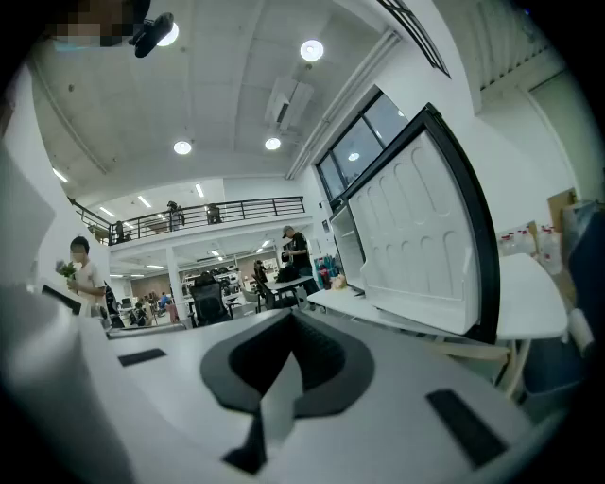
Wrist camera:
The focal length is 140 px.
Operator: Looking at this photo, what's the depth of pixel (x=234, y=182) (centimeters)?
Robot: 522.9 cm.
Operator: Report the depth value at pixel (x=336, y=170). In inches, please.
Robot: 180.1 in.
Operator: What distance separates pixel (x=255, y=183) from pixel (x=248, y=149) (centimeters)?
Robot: 142.3 cm.
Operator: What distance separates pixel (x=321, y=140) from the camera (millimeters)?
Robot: 4256 mm.
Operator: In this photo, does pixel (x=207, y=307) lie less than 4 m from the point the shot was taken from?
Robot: Yes.
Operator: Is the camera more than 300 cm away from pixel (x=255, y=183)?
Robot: Yes.
